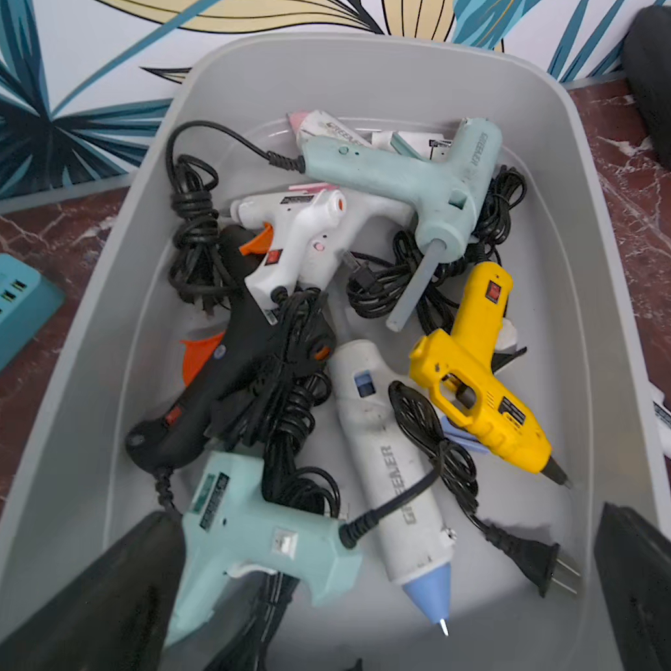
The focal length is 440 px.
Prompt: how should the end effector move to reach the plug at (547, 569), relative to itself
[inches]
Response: 3.8in right, 7.0in down and 3.9in forward

